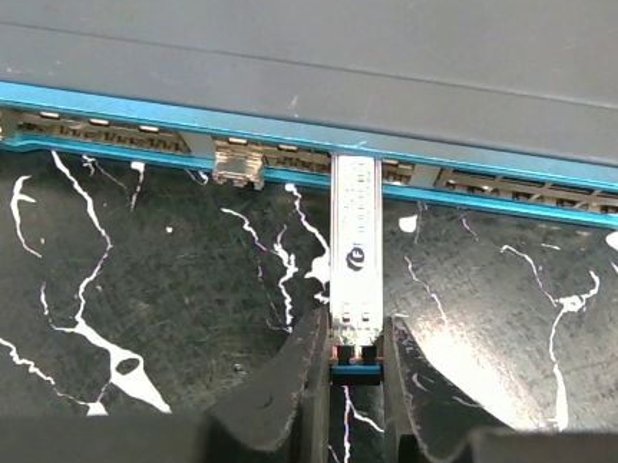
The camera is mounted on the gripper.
The spot at pixel [483, 277] is at a depth of 17.2 centimetres.
Along the camera's viewing axis, the spot at pixel [293, 280] is 17.7 centimetres out.
The spot at pixel [410, 264] lies at roughly 17.5 centimetres from the camera.
Measured in 3D, the distance from the spot at pixel [135, 231] to the spot at pixel [293, 280] is 5.3 centimetres.
Checking the spot at pixel [283, 40] against the spot at pixel [135, 231], the one with less depth is the spot at pixel [283, 40].
